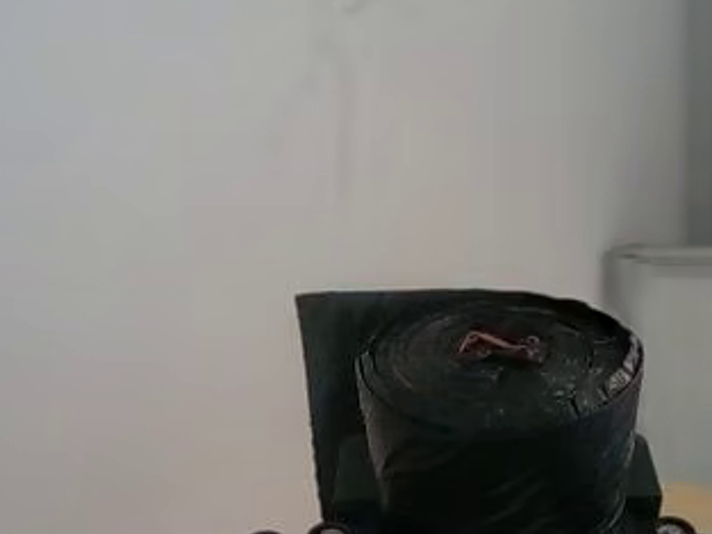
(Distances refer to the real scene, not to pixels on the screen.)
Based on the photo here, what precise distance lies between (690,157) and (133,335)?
0.837 metres

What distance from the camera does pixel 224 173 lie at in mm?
548

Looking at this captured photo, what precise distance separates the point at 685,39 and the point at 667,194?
7.54 inches

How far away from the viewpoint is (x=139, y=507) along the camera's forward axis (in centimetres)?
50.4

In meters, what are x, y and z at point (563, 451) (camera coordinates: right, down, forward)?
(0.032, 0.028, 0.134)

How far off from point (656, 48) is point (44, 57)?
29.55 inches

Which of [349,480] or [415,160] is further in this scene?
[415,160]

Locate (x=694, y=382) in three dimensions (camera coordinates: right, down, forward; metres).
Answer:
(0.367, 0.124, 0.931)

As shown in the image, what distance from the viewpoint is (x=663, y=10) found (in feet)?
3.375

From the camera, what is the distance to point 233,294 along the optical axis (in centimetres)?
55.3

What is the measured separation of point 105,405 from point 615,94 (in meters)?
0.658

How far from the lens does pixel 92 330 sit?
1.583 ft

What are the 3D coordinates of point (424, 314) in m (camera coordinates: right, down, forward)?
(0.012, 0.009, 0.159)

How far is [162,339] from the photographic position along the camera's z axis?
51.5 centimetres

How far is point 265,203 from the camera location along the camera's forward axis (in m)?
0.571

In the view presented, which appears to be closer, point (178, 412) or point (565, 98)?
point (178, 412)

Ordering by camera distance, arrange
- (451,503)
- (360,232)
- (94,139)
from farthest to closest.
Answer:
(360,232) > (94,139) > (451,503)

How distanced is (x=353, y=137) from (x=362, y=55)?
0.056 m

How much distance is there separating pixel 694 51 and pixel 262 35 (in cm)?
73.7

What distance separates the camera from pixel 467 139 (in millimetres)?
737

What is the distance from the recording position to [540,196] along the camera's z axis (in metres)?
0.829

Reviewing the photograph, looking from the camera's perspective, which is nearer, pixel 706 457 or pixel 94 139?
pixel 94 139

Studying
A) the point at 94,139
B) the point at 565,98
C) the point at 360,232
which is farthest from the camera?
the point at 565,98
